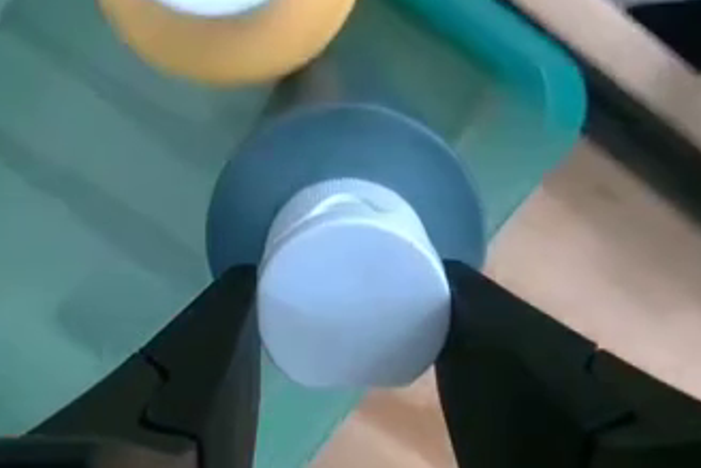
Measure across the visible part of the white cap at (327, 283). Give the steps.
Actual size ≈ 2.5 cm
Edge pixels: (259, 283), (447, 283)
Size in the image = 447 - 259 = 188 px
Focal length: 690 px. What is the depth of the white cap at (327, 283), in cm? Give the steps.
Distance from the camera = focal length * actual size / size in the image = 690 * 2.5 / 188 = 9.2 cm
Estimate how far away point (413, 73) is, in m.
0.254
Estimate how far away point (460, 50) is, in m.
0.247
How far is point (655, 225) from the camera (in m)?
0.263
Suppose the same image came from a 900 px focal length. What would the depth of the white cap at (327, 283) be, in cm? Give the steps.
Distance from the camera = focal length * actual size / size in the image = 900 * 2.5 / 188 = 12.0 cm
